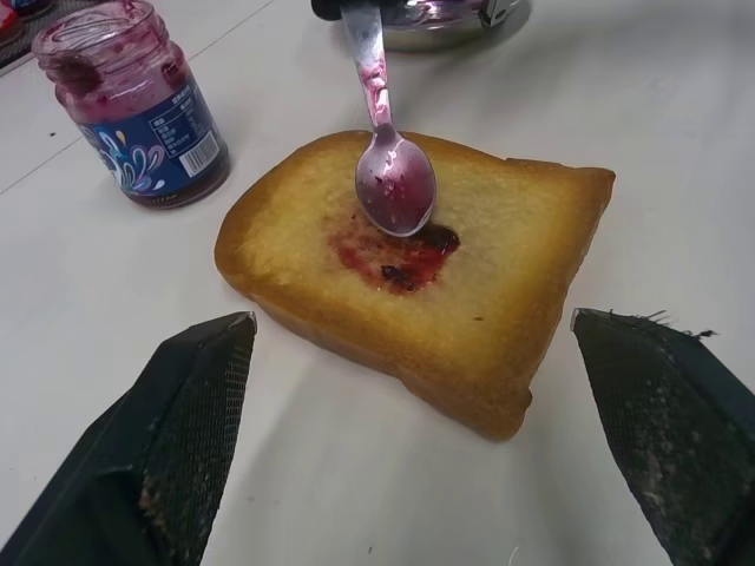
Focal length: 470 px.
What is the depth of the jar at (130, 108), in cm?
19.9
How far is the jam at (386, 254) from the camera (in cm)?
17.3
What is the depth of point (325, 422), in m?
0.15
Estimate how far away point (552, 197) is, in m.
0.17
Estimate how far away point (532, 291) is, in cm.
14.7
